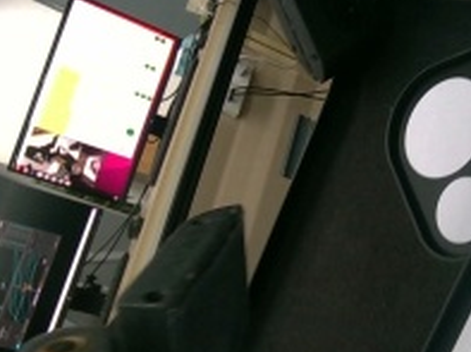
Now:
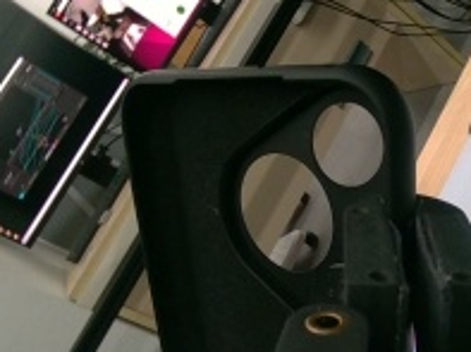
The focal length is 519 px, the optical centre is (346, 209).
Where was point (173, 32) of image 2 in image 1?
[128, 154]
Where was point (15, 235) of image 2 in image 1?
out of view
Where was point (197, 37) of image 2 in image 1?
[152, 152]
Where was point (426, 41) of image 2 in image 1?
hidden
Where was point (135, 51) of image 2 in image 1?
[97, 181]
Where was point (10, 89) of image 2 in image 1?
out of view
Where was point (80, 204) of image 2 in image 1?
hidden
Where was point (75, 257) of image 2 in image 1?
out of view
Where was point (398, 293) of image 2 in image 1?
on the gripper
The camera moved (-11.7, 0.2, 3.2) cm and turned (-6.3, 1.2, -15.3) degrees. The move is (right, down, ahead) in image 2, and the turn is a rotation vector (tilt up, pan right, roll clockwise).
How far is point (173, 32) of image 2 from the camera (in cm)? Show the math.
Match in image 1: (128, 154)
Lens distortion: small
With the camera's turn undone = (128, 154) rotated by (6.3, -1.2, 15.3) degrees = (141, 36)
Parallax in x = 141 - 173 = -32 px
Pixels from centre = 141 - 346 = -205 px
Depth = (focal length * move right - pixels from centre * move ahead) / parallax = (519 * (-11.7) - (-205) * 3.2) / (-32) = (-6072.3 - (-656)) / (-32) = -5416.3 / (-32) = 169.3 cm
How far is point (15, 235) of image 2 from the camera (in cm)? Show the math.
Match in image 1: out of view, so can't triangulate
Depth by eye ≈ 155.5 cm
